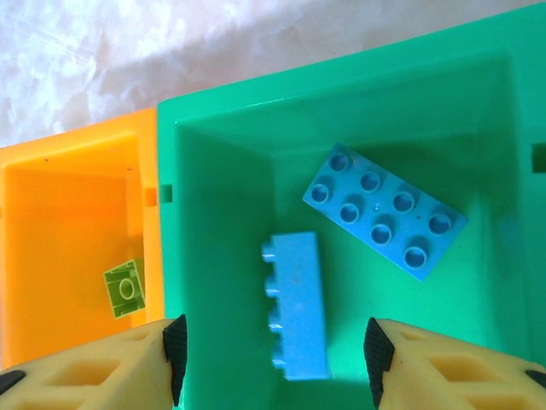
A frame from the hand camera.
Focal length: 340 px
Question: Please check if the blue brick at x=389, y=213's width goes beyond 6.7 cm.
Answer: nope

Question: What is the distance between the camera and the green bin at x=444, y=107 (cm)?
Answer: 11.2 cm

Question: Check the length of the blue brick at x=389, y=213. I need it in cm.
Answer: 6.2 cm

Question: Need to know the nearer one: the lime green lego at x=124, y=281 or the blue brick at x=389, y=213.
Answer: the blue brick

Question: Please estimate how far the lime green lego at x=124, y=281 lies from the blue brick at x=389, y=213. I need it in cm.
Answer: 16.6 cm

